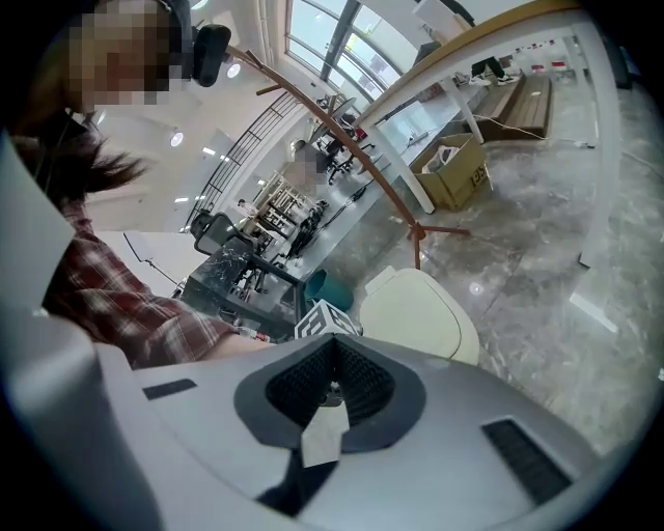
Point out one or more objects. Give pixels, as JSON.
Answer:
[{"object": "bin", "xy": [420, 311]}]

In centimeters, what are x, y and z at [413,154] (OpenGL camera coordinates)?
(61.5, 83.4, -100.8)

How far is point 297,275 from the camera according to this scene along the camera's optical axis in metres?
1.361

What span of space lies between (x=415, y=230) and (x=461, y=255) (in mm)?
275

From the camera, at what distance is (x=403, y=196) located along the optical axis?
1.040 meters

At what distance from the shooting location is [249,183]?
5.444m

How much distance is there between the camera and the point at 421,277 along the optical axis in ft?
1.155

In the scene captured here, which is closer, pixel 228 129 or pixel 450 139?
pixel 450 139

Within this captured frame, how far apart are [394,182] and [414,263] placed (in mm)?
580

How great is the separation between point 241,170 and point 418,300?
7.174 meters

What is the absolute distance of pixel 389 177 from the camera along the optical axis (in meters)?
1.069

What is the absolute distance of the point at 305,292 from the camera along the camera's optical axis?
3.390 ft

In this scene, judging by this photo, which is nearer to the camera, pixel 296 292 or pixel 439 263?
pixel 439 263

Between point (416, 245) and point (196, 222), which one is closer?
point (416, 245)

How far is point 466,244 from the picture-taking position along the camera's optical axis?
67.2 centimetres

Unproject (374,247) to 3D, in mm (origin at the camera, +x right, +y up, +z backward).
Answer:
(298, 102, -1158)

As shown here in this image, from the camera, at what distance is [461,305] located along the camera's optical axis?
55.7 centimetres

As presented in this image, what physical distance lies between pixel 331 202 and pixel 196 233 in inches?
66.93
